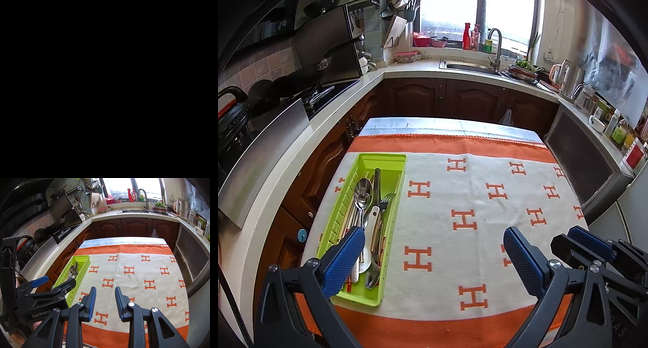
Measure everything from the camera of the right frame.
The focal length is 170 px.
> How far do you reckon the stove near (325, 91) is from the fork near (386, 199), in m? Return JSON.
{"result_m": 0.617}
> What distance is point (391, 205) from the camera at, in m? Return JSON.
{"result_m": 0.316}
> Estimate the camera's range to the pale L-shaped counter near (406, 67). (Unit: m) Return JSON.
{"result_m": 0.807}
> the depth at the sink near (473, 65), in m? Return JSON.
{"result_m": 1.013}
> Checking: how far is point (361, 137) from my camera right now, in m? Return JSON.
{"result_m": 0.467}
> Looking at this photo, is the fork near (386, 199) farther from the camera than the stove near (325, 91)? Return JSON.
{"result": false}
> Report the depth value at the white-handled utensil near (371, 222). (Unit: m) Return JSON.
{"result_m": 0.268}
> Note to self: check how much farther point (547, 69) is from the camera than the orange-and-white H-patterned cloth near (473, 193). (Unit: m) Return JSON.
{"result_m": 0.566}
